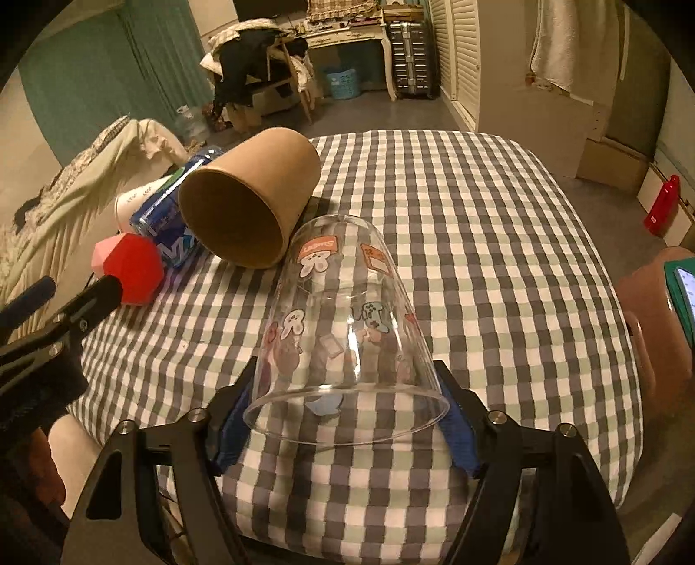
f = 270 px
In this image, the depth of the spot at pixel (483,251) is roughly 0.166 m.
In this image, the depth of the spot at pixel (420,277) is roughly 0.164 m.
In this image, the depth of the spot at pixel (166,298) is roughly 0.193 m.
